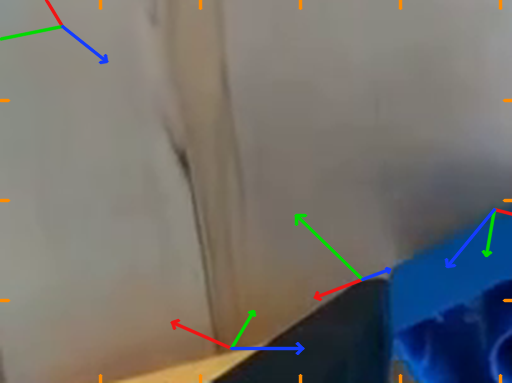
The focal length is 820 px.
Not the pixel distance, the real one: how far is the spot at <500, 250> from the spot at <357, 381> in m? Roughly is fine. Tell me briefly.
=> About 0.04m apart.
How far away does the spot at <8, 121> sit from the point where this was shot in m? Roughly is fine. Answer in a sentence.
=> The spot at <8, 121> sits about 0.14m away.
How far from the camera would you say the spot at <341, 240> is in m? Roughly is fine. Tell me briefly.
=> 0.13m.
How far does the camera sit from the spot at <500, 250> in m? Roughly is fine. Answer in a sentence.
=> That's 0.12m.
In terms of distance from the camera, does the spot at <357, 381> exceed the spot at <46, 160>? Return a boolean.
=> false
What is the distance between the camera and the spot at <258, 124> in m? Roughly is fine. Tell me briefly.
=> Approximately 0.13m.
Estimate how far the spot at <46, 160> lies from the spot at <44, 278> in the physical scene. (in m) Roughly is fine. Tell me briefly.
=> Close to 0.02m.
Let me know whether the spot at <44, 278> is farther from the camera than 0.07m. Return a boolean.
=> true
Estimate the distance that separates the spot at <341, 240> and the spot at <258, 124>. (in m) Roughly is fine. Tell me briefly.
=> About 0.02m apart.
